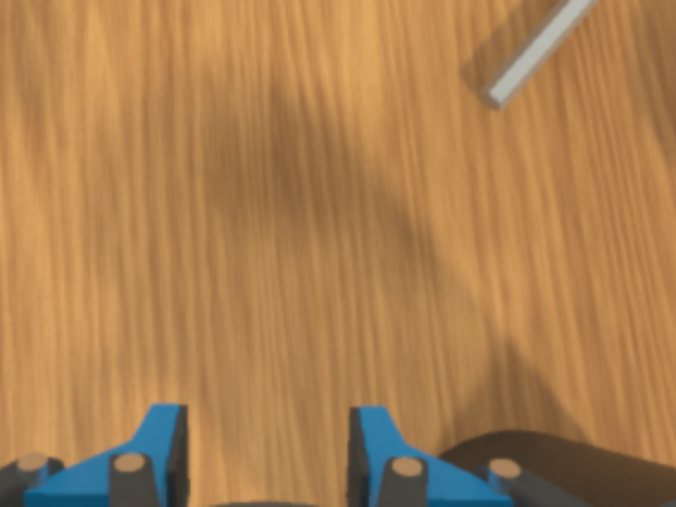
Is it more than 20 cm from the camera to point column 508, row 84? yes
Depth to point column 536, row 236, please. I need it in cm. It's 25.0 cm away.
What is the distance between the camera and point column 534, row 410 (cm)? Around 24.3 cm.
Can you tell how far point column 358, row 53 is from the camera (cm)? It's about 24.8 cm away.
